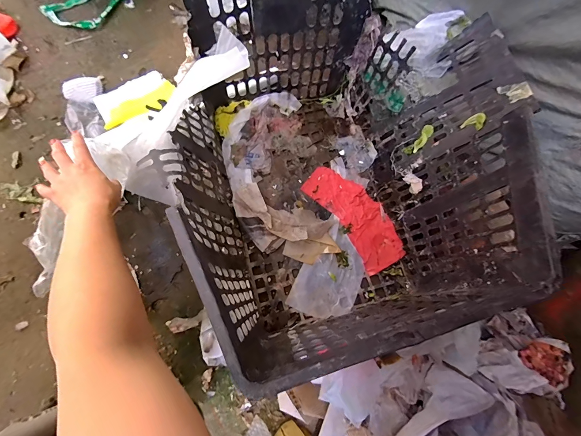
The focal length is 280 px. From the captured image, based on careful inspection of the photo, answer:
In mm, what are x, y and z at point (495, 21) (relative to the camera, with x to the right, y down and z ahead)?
(473, -454, 638)

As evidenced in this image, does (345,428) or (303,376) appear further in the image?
(345,428)

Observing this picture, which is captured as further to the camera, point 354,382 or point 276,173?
point 276,173

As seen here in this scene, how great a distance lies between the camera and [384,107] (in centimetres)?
67.5

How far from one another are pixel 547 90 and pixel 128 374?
2.660 feet

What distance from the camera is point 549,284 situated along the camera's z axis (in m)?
0.336

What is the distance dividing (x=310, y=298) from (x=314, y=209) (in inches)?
8.63

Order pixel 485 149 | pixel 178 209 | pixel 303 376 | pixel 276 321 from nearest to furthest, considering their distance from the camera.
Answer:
pixel 303 376 → pixel 178 209 → pixel 485 149 → pixel 276 321

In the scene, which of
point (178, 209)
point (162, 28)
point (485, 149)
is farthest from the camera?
point (162, 28)

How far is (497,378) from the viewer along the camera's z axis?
495 mm

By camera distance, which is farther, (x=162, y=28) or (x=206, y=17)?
(x=162, y=28)

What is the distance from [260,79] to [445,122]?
44.3 cm

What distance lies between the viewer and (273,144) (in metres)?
0.747

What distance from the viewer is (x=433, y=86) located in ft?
2.464

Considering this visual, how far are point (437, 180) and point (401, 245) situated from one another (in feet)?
0.604

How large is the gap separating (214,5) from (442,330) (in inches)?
42.50

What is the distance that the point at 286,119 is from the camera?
76.6 centimetres

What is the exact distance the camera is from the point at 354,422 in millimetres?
472

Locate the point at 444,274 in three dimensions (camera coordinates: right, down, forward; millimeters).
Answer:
(301, 110, 539)

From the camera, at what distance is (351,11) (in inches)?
22.65

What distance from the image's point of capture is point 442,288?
0.524 metres

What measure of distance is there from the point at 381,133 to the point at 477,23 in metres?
0.316

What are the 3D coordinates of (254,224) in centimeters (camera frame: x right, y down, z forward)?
(-8.4, 1.6, 65.7)
